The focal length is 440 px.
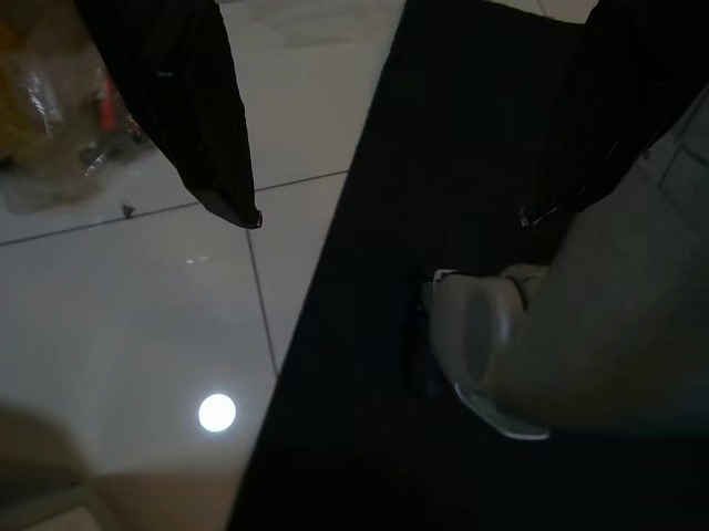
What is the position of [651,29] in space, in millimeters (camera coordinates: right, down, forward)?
(47, -39, 68)

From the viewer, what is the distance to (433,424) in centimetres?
59.3

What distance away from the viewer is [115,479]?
1.830 ft

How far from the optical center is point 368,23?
0.79 meters

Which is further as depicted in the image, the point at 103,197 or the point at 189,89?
the point at 103,197

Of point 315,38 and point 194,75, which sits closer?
point 194,75

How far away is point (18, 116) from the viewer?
0.56 meters

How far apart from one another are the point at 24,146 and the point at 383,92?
1.738 feet

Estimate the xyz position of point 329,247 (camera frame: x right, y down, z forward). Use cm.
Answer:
(-3.8, -4.3, 65.4)

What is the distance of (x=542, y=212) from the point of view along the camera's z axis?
4.30 inches

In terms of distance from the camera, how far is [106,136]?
0.63 metres

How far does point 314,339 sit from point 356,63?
48.8 cm

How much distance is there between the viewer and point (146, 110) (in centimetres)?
7.2

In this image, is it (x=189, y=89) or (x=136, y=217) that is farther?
(x=136, y=217)

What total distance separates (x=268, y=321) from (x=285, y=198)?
0.19 metres

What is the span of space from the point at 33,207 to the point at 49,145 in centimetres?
9.7

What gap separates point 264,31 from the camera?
0.78 metres

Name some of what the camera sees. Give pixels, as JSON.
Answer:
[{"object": "dark mat", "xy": [367, 441]}, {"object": "tiled floor", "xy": [144, 321]}]
